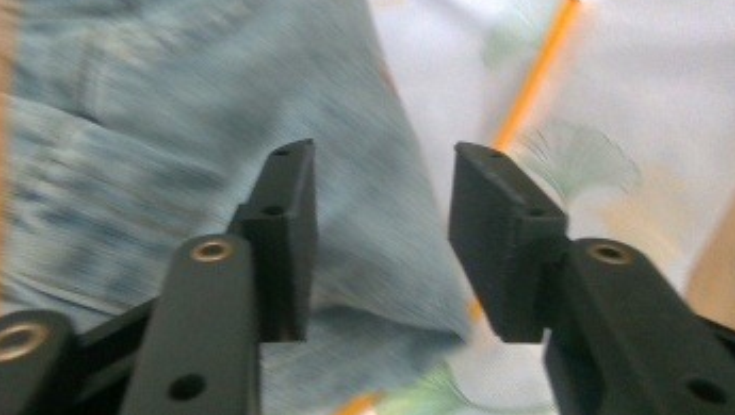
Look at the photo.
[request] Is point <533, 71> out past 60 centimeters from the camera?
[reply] No
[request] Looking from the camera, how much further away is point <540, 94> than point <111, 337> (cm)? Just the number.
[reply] 17.6
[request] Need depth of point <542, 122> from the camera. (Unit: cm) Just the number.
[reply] 23.4
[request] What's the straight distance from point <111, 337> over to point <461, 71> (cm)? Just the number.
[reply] 21.4
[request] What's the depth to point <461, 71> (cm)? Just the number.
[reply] 24.1
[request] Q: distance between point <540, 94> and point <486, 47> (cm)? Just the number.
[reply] 3.8
